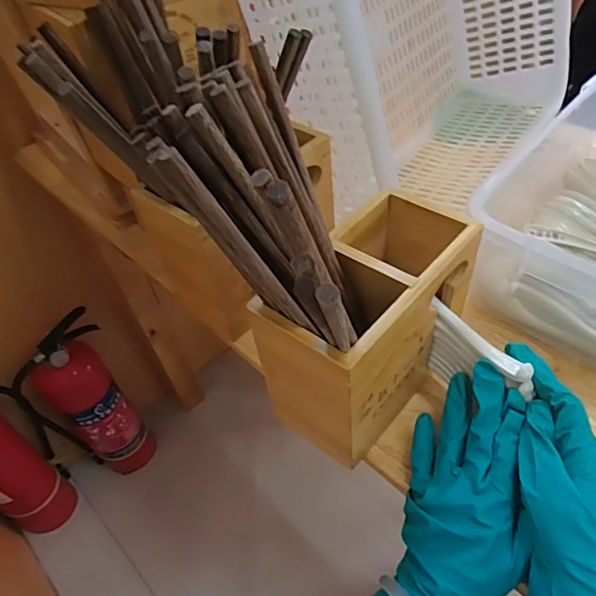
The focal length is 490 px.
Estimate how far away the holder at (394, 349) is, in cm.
38.7
